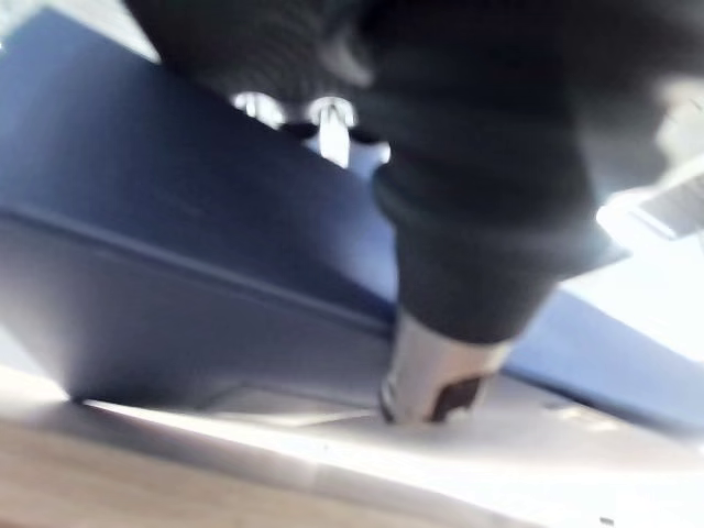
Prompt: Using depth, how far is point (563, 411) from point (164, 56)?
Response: Around 0.153 metres.

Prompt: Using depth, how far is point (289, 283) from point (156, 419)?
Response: Around 0.175 metres.

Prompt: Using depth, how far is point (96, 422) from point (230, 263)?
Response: Around 0.141 metres.

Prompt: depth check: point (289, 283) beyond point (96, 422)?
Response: no

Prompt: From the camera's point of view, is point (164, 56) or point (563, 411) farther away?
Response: It's point (563, 411).

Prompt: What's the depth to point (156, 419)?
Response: I'd estimate 0.189 metres.

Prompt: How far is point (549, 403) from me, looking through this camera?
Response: I'd say 0.103 metres.

